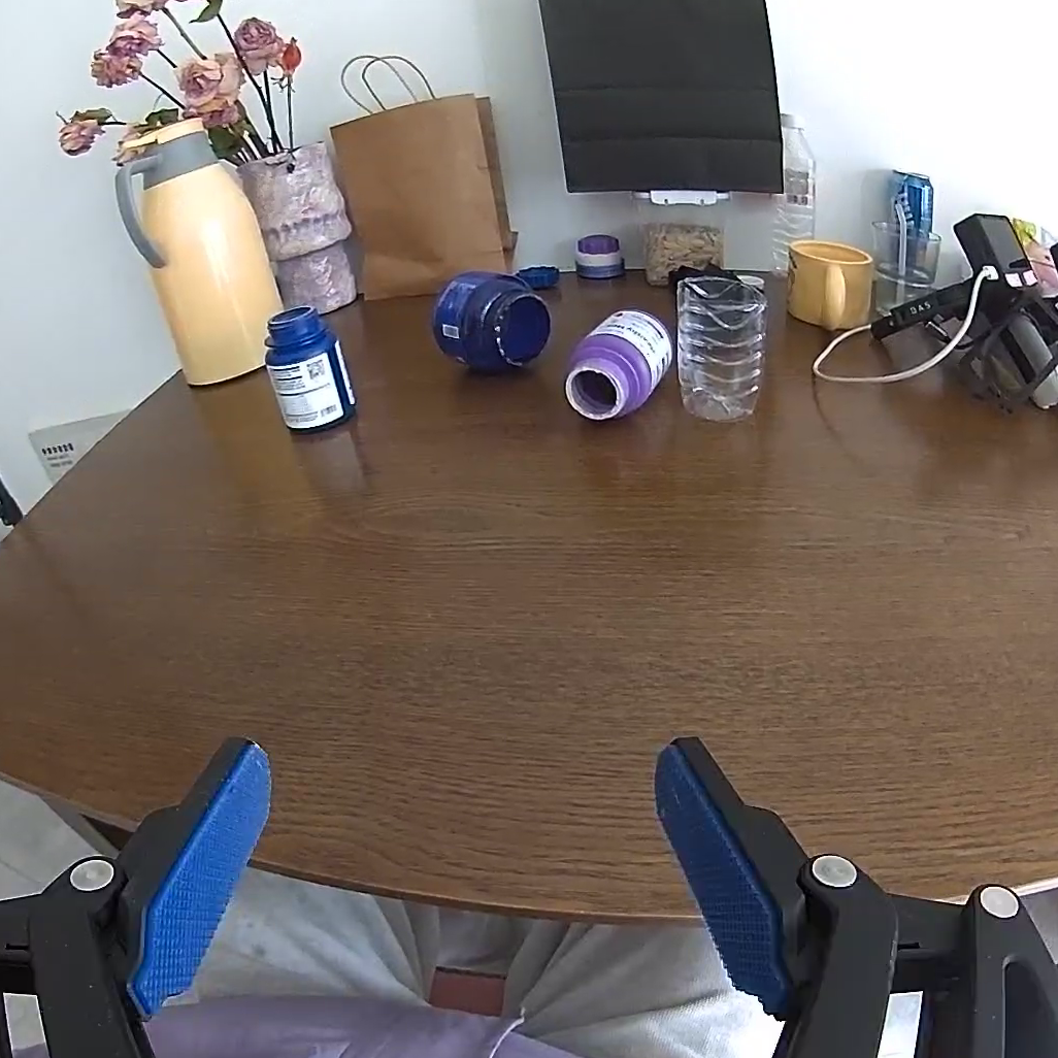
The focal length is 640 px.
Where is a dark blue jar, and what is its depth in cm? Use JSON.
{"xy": [493, 324], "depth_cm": 48.3}
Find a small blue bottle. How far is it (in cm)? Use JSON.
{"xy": [309, 379], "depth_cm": 48.0}
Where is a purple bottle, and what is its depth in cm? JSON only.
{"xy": [625, 357], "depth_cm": 40.9}
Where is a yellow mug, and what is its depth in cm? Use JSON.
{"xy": [831, 277], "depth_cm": 48.8}
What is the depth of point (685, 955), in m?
0.29
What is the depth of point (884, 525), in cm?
31.6
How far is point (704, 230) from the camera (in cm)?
64.5
